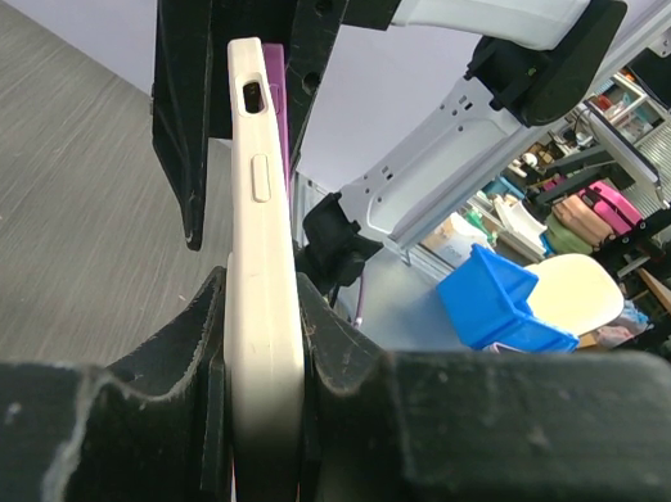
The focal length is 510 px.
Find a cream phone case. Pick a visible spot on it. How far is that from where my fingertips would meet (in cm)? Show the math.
Where the fingertips would meet: pixel (261, 277), depth: about 14.9 cm
Cream phone case: pixel (264, 338), depth: about 8.4 cm
Forward = object depth - fingertip depth = 8.4 - 14.9 = -6.5 cm
Right of the fingertips: about 0.2 cm
Down from the fingertips: about 0.2 cm
Distance = sqrt(forward^2 + right^2 + down^2) = sqrt((-6.5)^2 + 0.2^2 + 0.2^2) = 6.5 cm
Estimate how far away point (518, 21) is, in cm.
39.3
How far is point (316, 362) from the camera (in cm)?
7.9
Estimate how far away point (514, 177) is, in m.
1.47
